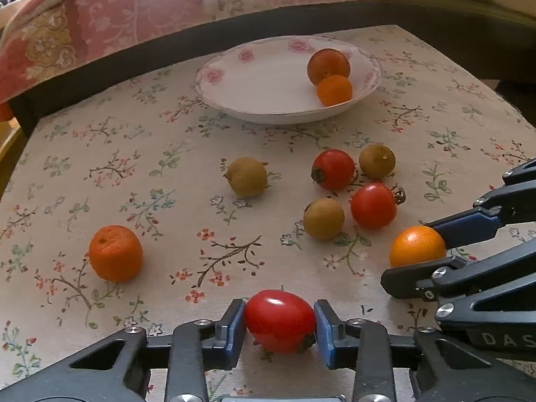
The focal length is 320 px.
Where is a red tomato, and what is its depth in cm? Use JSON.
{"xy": [280, 321], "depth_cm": 13.3}
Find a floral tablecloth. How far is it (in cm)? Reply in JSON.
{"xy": [120, 185], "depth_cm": 24.4}
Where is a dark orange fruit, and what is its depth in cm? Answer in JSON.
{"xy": [328, 66], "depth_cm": 26.8}
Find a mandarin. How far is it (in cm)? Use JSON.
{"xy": [115, 252], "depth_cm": 17.2}
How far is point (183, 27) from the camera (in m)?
0.34
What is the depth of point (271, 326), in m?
0.13
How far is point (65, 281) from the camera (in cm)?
18.9
